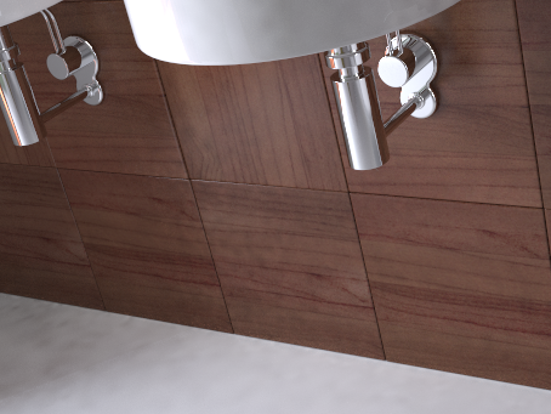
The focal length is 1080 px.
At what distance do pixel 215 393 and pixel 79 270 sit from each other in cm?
46

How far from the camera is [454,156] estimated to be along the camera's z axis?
1.50 metres

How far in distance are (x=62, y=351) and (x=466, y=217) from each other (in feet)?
2.90

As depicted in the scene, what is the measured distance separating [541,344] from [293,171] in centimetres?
46

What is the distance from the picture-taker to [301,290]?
1.81 m

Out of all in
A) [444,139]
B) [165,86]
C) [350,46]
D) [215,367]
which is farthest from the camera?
[215,367]

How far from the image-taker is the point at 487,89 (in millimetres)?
1419

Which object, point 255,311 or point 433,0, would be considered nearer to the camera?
point 433,0

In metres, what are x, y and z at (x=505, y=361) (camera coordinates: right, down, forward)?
(0.35, 0.24, 1.64)

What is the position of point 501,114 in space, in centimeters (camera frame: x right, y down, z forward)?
(30, -12, 143)

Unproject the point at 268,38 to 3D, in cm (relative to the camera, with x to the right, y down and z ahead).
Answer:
(-1, -17, 106)

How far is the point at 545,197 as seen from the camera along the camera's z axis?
4.77ft

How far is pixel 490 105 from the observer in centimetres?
143

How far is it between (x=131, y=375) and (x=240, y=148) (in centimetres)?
48

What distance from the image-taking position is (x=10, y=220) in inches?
85.7

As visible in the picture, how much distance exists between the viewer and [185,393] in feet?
6.04

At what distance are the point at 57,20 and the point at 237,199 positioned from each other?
43 centimetres

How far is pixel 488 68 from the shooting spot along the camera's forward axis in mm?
1402

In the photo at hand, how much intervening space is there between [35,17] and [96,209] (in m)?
0.37

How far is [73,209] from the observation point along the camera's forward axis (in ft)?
6.72

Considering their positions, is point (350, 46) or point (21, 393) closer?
point (350, 46)

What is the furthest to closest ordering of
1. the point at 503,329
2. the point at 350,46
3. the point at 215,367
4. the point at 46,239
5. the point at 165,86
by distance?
1. the point at 46,239
2. the point at 215,367
3. the point at 165,86
4. the point at 503,329
5. the point at 350,46

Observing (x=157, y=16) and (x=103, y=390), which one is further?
(x=103, y=390)
